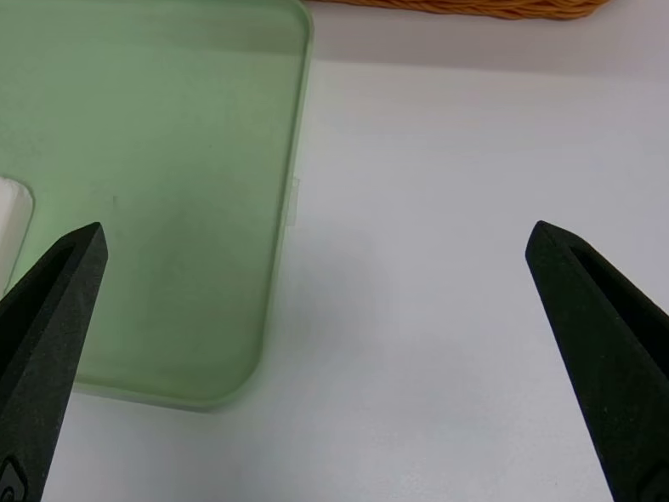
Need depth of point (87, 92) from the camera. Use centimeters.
~35.3 centimeters.

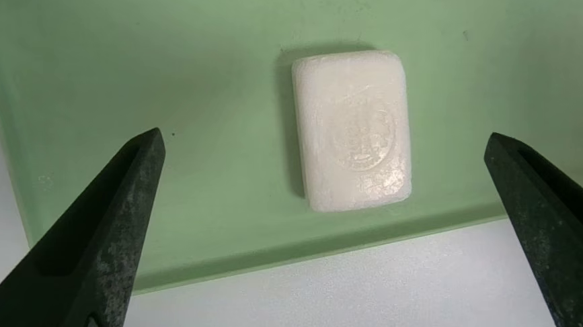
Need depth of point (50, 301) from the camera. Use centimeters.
~6.9 centimeters.

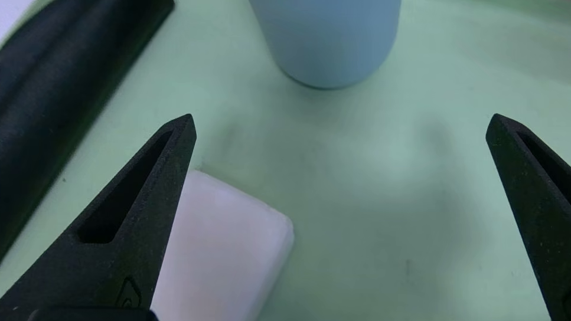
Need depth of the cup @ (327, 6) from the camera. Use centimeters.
~13.6 centimeters.

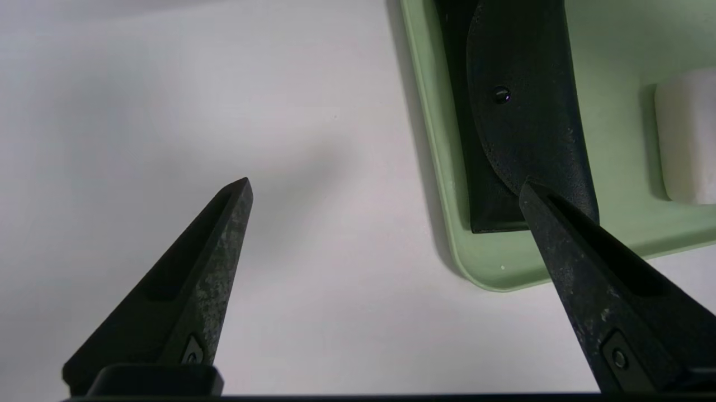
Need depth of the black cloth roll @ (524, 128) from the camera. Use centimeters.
~20.8 centimeters.

